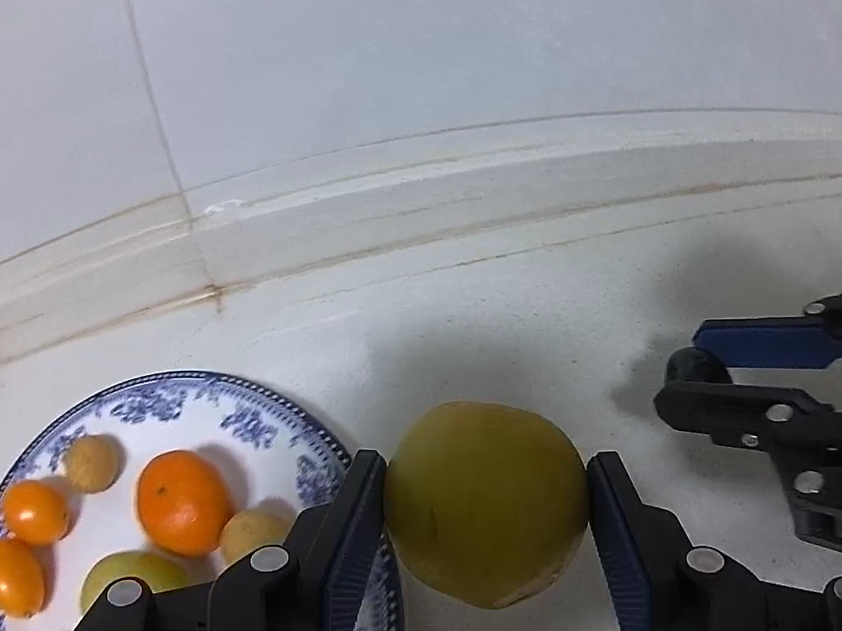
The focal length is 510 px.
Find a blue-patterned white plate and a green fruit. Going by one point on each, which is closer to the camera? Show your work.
Blue-patterned white plate: pixel (276, 457), depth ≈ 19.2 cm
Green fruit: pixel (484, 483), depth ≈ 10.3 cm
Compare the depths: 10.3 < 19.2
Closer to the camera: green fruit
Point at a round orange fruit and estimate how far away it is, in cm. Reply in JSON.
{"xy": [183, 505], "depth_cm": 15.1}
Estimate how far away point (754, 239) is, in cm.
31.8
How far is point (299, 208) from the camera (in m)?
0.26
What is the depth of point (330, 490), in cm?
18.1
